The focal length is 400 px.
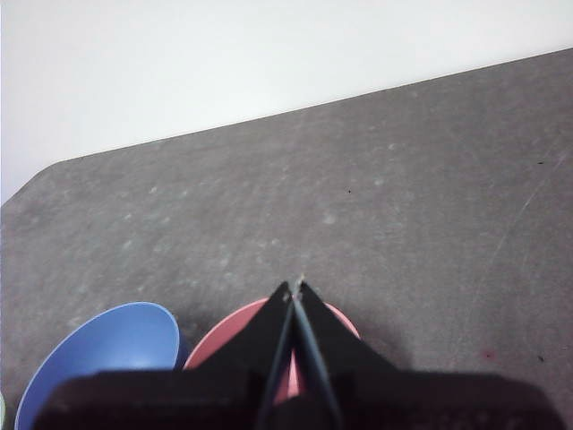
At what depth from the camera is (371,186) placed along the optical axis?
0.54m

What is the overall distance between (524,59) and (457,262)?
0.46m

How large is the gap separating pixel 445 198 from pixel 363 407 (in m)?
0.46

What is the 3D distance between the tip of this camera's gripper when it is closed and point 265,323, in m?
0.04

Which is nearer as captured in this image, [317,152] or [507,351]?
[507,351]

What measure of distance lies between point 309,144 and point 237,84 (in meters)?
0.22

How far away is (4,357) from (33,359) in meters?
0.05

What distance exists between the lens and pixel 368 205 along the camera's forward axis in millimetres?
515

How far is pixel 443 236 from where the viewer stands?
0.44 meters

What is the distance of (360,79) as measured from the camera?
29.31 inches

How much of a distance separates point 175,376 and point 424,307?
1.178ft

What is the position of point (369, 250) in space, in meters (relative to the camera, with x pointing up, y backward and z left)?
(-0.042, -0.457, -0.086)

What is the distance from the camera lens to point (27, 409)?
13.68 inches

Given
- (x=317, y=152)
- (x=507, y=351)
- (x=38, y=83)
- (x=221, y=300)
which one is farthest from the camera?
(x=38, y=83)

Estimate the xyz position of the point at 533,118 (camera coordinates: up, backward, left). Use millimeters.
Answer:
(127, -542, -320)

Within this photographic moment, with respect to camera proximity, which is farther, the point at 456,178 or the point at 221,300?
the point at 456,178

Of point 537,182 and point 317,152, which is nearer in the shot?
point 537,182

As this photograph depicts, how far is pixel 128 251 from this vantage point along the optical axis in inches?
23.85

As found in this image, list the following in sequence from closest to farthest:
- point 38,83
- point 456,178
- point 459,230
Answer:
point 459,230 → point 456,178 → point 38,83

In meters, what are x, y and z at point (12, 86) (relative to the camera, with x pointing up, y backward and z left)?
(0.271, -0.860, 0.598)

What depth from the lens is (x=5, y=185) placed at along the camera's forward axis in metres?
1.04

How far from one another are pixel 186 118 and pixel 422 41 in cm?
48.3

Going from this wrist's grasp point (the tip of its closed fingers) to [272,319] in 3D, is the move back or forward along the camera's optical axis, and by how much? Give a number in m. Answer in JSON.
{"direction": "back", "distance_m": 0.033}

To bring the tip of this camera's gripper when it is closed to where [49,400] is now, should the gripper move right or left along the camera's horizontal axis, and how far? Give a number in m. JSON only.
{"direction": "left", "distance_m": 0.032}

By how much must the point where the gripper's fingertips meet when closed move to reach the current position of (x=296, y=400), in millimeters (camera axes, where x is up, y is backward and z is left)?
(-14, 48, -1)

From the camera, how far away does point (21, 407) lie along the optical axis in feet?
1.13

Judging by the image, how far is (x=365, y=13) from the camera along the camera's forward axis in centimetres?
66.9
